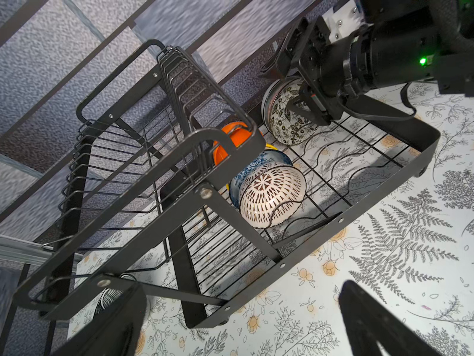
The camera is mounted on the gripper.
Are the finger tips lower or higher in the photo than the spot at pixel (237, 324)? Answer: Higher.
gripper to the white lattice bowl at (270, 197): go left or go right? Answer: Right.
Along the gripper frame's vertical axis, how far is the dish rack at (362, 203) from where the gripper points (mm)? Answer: 58 mm down.
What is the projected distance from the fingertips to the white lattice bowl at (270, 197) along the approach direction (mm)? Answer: 209 mm.
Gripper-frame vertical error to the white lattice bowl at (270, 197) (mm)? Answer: 83 mm down.
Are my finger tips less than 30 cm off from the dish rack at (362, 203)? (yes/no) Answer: Yes.
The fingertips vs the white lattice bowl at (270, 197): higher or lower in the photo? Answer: Lower.
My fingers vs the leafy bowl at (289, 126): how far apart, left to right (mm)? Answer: 92 mm to the right.
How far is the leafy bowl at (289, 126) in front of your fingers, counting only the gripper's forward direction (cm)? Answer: 31.6 cm.
